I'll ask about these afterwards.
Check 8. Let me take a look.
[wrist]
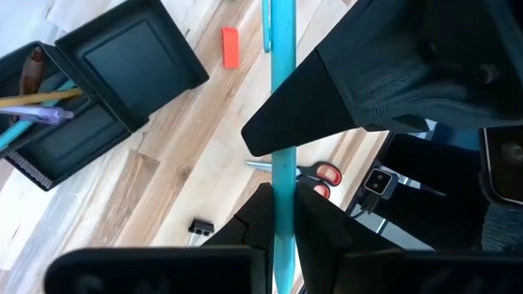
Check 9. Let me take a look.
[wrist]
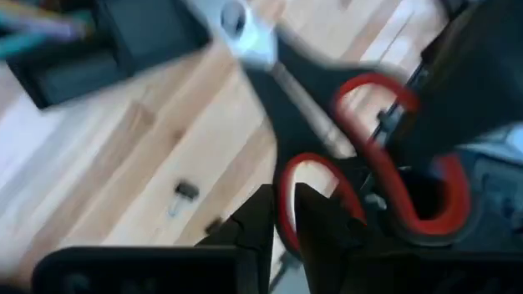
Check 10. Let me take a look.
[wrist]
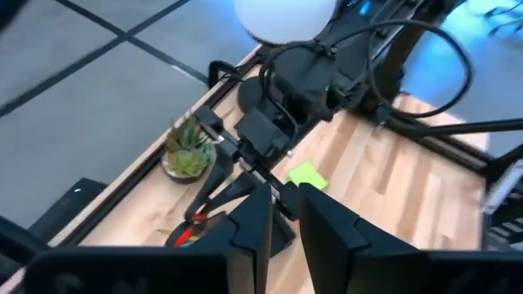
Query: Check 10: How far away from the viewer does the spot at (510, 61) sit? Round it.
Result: Roughly 2.71 m from the viewpoint.
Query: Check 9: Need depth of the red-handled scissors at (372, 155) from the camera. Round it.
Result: Approximately 0.09 m.
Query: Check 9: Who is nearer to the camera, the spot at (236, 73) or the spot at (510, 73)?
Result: Looks like the spot at (510, 73).
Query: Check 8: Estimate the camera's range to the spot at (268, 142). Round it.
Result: Roughly 0.09 m.
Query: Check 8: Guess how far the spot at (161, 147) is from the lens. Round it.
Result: It's about 0.35 m away.
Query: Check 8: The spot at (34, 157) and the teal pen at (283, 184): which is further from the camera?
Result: Farther: the spot at (34, 157)
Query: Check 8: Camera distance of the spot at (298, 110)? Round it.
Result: 0.09 m or so.
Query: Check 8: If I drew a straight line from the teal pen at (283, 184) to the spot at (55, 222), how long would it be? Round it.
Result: 0.34 m or so.
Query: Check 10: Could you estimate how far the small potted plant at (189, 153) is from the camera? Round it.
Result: Depth: 0.55 m.
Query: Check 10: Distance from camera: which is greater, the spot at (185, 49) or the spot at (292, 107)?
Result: The more distant is the spot at (185, 49).
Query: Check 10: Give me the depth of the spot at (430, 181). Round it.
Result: Close to 0.70 m.
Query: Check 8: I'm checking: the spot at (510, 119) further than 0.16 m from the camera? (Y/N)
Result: N
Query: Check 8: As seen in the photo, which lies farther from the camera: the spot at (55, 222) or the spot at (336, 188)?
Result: The spot at (336, 188), it's more distant.
